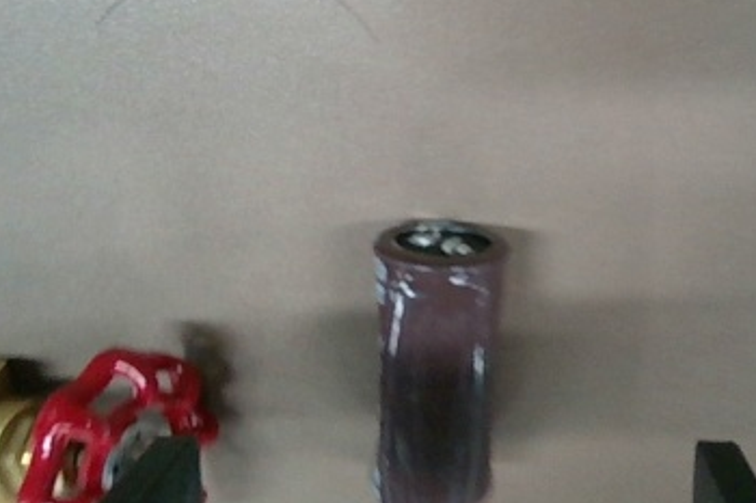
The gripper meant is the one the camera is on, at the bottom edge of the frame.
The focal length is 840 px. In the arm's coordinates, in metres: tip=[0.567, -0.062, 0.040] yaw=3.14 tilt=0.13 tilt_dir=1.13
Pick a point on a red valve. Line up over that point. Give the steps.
Red valve: pixel (42, 428)
Going straight down, the gripper lands at: (456, 434)
Error right in the image ≈ -0.083 m
Error up in the image ≈ 0.010 m
Image right, in the arm's axes = (cos(yaw), sin(yaw)) = (cos(3.14), sin(3.14)) = (-1.000, 0.002)
Image up, in the arm's axes = (-sin(yaw), cos(yaw)) = (-0.002, -1.000)
Move = error right * image right + error up * image up = -0.083 * (-1.000, 0.002) + 0.010 * (-0.002, -1.000) = (0.083, -0.010) m
New position = tip + move = (0.567, -0.062) + (0.083, -0.010) = (0.650, -0.072) m
Distance to move = sqrt(0.083^2 + (-0.010)^2) = 0.084 m
Lined up to begin with (within 0.02 m)? 0.084 >= 0.02, so no
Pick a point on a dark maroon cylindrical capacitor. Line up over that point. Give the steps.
Dark maroon cylindrical capacitor: pixel (439, 365)
Going straight down, the gripper lands at: (456, 434)
Error right in the image ≈ -0.004 m
Error up in the image ≈ 0.016 m
Image right, in the arm's axes = (cos(yaw), sin(yaw)) = (cos(3.14), sin(3.14)) = (-1.000, 0.002)
Image up, in the arm's axes = (-sin(yaw), cos(yaw)) = (-0.002, -1.000)
Move = error right * image right + error up * image up = -0.004 * (-1.000, 0.002) + 0.016 * (-0.002, -1.000) = (0.004, -0.016) m
New position = tip + move = (0.567, -0.062) + (0.004, -0.016) = (0.571, -0.078) m
Distance to move = sqrt(0.004^2 + (-0.016)^2) = 0.016 m
Lined up to begin with (within 0.02 m)? 0.016 < 0.02, so yes
